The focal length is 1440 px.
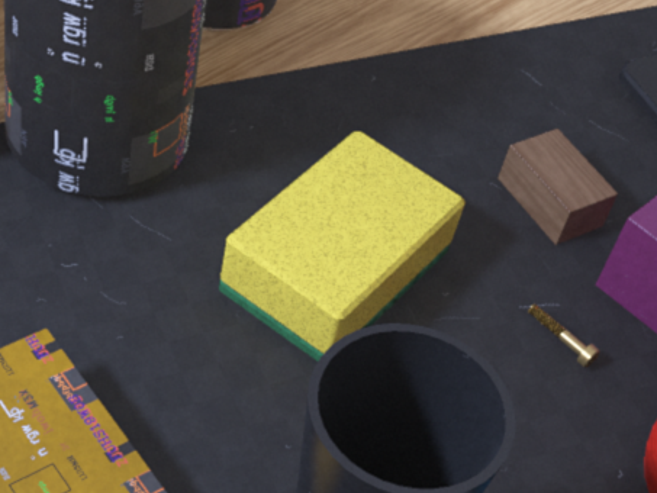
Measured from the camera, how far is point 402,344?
46.7 centimetres

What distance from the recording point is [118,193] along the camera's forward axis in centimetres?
62.3

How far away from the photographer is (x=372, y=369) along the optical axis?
1.550ft

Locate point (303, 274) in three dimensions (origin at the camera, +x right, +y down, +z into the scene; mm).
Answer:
(-10, 11, 574)

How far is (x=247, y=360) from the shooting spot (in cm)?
58.4

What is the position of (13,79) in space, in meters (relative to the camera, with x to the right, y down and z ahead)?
(-0.130, -0.069, 0.595)

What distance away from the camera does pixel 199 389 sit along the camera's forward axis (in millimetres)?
571

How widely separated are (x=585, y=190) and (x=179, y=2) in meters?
0.21

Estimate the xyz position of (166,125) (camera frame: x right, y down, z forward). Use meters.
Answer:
(-0.068, -0.051, 0.608)

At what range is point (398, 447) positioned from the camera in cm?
50.1

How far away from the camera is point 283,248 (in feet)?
1.91

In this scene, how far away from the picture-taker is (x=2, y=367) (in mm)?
528

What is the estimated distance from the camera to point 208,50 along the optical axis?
0.71 metres
